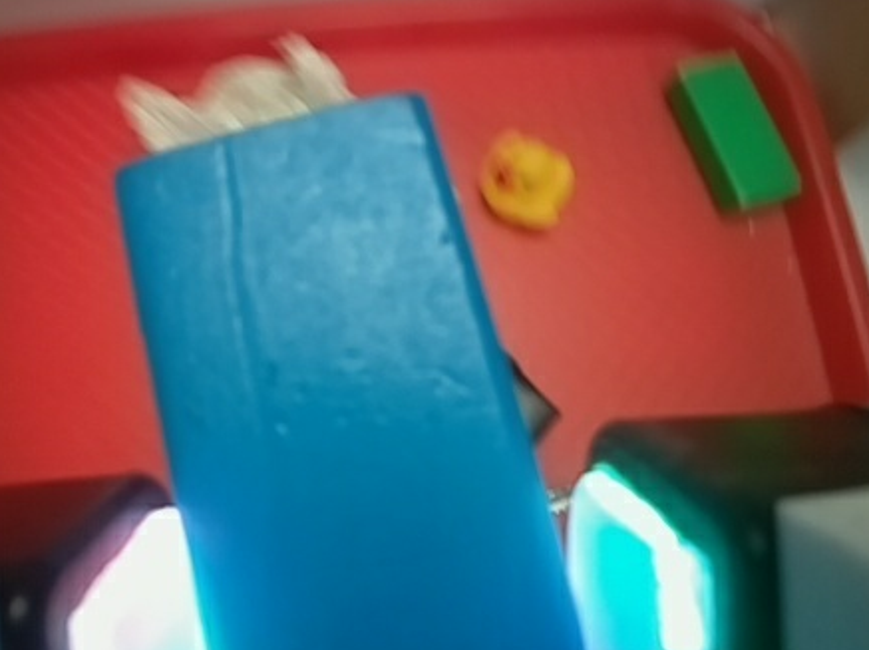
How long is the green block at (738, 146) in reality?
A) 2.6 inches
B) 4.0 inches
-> A) 2.6 inches
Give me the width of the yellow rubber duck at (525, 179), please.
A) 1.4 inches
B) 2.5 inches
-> A) 1.4 inches
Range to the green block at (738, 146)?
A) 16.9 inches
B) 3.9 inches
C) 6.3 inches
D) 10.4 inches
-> D) 10.4 inches
